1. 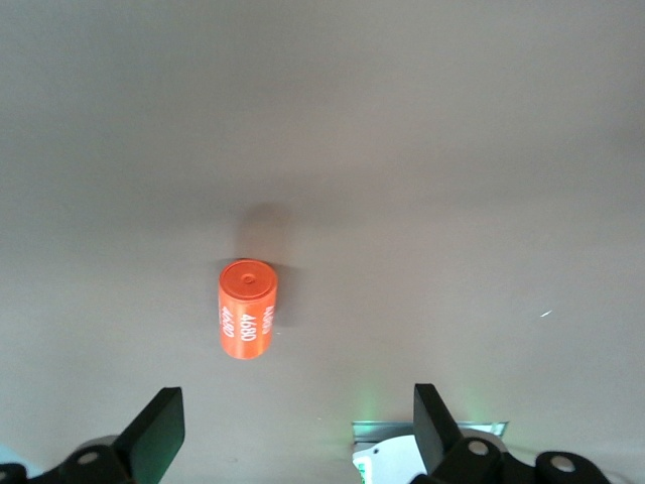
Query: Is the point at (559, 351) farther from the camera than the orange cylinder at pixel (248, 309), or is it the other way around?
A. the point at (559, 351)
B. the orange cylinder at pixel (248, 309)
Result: A.
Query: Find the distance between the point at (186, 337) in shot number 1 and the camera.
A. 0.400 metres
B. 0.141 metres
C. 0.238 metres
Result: A.
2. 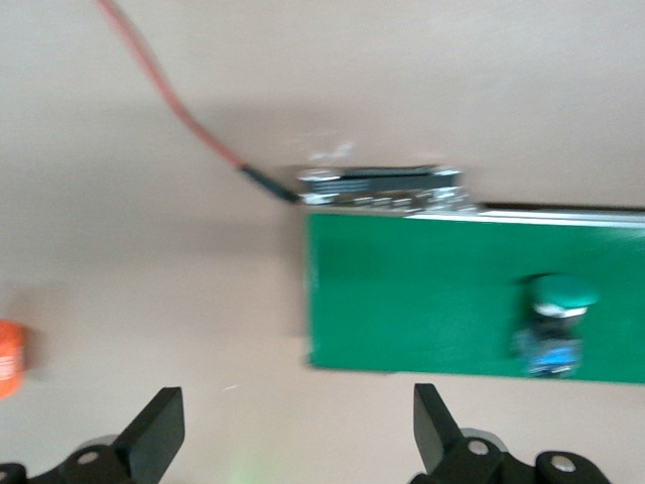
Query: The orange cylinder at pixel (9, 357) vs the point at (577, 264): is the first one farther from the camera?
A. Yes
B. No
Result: A.
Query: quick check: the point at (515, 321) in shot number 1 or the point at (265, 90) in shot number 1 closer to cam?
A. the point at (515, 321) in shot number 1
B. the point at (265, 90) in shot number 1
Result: B.
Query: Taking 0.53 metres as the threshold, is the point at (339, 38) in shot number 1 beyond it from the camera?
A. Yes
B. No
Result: B.
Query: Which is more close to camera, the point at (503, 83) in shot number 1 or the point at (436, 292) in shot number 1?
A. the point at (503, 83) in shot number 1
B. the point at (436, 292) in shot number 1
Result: A.
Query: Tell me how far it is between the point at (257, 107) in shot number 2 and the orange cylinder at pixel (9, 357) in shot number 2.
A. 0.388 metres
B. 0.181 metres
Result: A.
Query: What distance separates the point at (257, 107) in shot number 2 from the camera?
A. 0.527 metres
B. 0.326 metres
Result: B.
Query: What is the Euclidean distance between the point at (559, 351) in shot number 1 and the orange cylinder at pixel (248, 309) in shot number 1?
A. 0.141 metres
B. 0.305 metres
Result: B.
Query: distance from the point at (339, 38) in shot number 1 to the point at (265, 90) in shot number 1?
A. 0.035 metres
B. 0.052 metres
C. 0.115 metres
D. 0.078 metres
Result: B.
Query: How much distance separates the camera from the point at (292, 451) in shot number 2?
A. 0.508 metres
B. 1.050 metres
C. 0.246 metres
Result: A.
